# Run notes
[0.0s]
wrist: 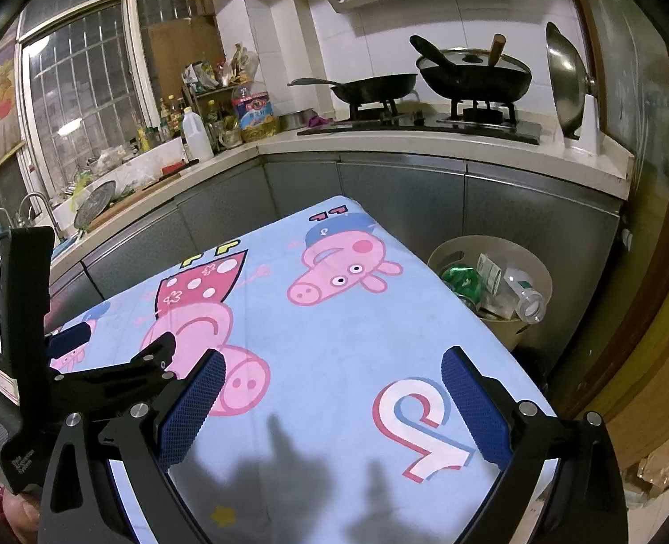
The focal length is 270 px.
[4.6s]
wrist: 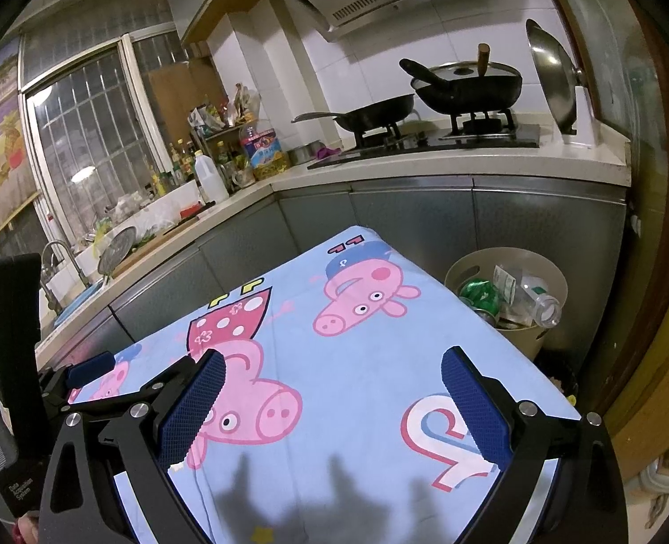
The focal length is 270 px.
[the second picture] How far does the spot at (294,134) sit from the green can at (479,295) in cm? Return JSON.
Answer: {"answer_cm": 131.1}
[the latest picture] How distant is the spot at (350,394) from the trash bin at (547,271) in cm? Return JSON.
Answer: {"answer_cm": 39.0}
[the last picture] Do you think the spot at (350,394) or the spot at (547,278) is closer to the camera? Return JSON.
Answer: {"answer": "spot at (350,394)"}
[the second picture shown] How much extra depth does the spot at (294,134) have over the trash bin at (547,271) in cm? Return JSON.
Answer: {"answer_cm": 98.6}
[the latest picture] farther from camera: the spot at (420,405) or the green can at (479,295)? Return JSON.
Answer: {"answer": "green can at (479,295)"}
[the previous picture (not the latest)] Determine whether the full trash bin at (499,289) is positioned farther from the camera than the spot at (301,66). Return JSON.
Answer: {"answer": false}
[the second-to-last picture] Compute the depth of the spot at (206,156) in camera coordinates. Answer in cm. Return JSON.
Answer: {"answer_cm": 98.6}
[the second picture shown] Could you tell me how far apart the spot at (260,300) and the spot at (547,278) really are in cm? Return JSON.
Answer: {"answer_cm": 54.0}
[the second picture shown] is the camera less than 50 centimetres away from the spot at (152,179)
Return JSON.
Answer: {"answer": false}
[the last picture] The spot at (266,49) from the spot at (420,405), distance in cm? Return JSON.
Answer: {"answer_cm": 170.0}
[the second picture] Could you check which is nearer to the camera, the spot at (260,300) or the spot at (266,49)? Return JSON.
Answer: {"answer": "spot at (260,300)"}
